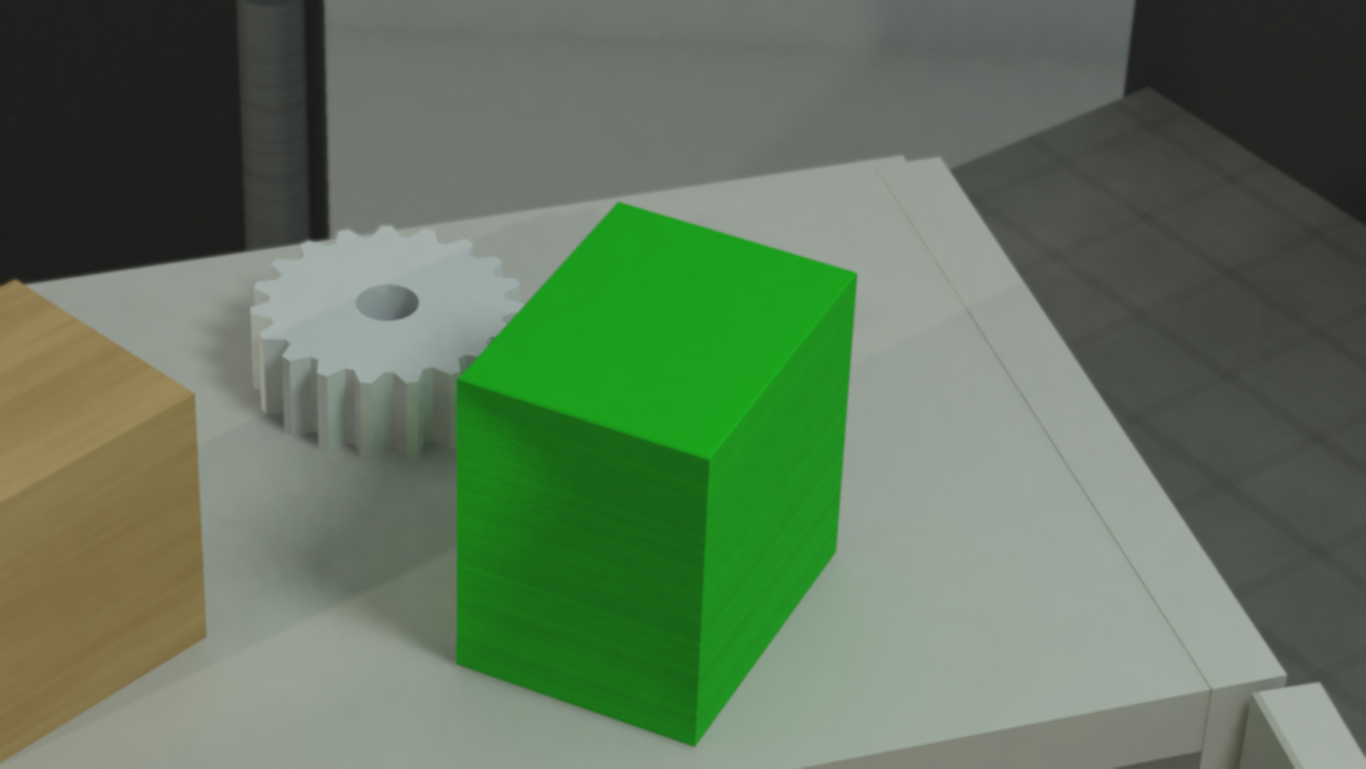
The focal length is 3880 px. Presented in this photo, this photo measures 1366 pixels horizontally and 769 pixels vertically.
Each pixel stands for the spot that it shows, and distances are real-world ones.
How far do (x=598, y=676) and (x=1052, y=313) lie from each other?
59.0cm

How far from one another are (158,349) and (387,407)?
0.196 ft

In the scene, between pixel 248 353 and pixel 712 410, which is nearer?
pixel 712 410

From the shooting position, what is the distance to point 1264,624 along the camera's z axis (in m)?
1.161

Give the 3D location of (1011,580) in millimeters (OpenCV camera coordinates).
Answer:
(64, 38, 760)

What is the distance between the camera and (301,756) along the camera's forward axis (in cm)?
71.1

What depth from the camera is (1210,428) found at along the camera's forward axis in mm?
1238

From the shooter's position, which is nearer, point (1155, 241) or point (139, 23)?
point (1155, 241)

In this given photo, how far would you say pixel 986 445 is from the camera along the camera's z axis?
0.795 metres

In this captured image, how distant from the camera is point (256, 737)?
2.347 feet

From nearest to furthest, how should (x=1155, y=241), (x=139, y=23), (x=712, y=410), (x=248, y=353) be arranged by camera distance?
(x=712, y=410) < (x=248, y=353) < (x=1155, y=241) < (x=139, y=23)

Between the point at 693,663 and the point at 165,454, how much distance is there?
0.103m

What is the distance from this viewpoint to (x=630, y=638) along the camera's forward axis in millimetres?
709

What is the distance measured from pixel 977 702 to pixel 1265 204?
64.2 centimetres

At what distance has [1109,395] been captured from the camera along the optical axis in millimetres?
1251

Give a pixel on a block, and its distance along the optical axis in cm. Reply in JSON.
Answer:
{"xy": [651, 469], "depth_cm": 68.4}

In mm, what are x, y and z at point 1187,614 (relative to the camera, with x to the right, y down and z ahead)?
(98, 45, 753)

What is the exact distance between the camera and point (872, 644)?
0.743 meters
